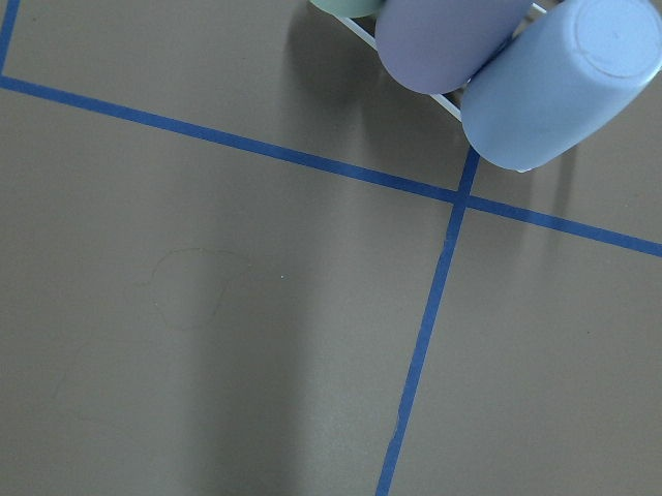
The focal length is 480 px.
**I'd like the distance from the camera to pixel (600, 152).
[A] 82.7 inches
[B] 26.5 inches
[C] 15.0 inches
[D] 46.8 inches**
C

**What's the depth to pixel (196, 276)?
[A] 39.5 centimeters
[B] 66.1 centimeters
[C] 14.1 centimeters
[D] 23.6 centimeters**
A

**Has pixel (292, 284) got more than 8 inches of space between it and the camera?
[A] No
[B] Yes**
B

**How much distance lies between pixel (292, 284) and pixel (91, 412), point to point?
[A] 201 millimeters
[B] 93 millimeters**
A

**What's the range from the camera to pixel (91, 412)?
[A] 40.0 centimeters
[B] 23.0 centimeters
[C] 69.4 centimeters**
A

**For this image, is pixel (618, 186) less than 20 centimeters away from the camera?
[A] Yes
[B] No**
B

